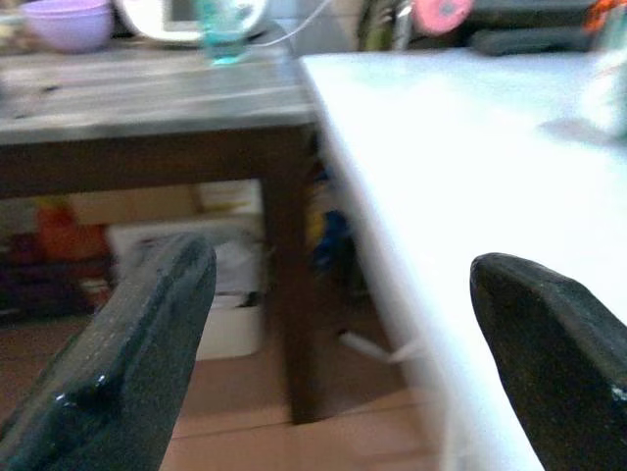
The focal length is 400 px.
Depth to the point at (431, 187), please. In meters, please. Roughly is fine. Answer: Approximately 0.29 m
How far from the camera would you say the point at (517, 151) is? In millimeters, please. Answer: Approximately 342 mm
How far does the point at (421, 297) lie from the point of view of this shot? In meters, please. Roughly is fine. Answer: Approximately 0.20 m
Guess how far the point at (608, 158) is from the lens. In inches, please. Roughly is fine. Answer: Approximately 13 in
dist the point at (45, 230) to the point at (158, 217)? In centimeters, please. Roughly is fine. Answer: Approximately 27 cm
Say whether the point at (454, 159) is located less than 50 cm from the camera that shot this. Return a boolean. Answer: True
